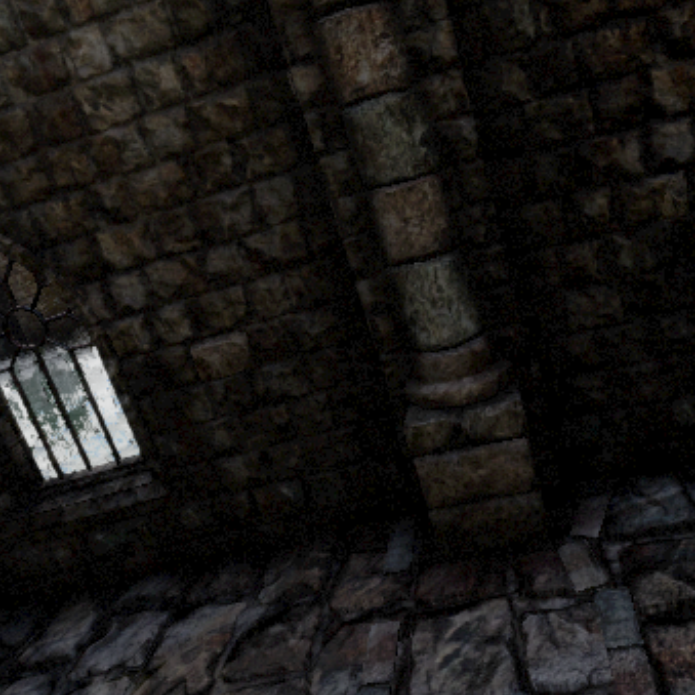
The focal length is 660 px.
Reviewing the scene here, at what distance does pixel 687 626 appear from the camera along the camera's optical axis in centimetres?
459

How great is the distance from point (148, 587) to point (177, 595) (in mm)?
492

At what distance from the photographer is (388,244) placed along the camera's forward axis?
208 inches

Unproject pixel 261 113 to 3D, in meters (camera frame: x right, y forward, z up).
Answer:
(-0.72, 5.47, 2.01)

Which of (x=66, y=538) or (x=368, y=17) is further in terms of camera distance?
(x=66, y=538)

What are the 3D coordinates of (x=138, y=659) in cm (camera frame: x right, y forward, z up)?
(-182, 640, -272)

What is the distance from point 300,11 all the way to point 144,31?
57.0 inches

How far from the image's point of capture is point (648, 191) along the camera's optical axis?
5176 millimetres

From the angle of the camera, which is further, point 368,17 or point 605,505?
point 605,505

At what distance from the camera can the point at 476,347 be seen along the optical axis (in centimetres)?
541

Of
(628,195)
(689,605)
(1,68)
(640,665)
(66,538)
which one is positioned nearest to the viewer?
(640,665)

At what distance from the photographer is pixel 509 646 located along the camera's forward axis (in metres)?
4.96

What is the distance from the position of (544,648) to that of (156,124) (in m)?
5.14

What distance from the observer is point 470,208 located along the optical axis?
5.16m

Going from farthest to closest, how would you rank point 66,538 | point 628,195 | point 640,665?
point 66,538
point 628,195
point 640,665

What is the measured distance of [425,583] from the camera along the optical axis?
587cm

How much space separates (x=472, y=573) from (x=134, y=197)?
441 cm

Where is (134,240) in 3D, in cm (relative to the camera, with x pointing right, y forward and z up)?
(-192, 610, 101)

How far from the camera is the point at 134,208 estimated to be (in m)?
5.97

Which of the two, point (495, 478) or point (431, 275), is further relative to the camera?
point (495, 478)

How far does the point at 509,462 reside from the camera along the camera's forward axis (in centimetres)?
550

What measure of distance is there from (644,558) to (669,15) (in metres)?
4.28

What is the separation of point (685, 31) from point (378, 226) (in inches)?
112
